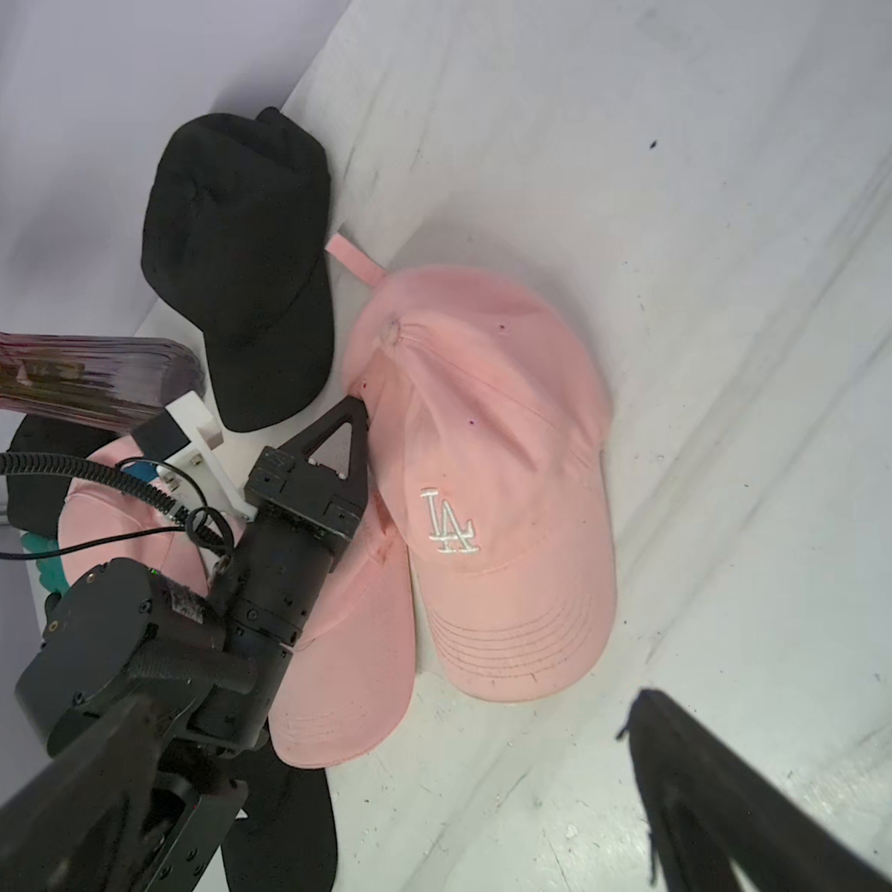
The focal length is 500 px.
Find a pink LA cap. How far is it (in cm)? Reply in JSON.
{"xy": [467, 366], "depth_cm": 28.2}
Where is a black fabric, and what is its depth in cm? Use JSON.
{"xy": [239, 202], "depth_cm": 40.1}
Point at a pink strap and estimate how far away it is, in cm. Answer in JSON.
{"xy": [353, 258], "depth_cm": 43.2}
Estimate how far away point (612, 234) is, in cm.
31.0
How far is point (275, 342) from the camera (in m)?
0.462
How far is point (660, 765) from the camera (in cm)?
8.5
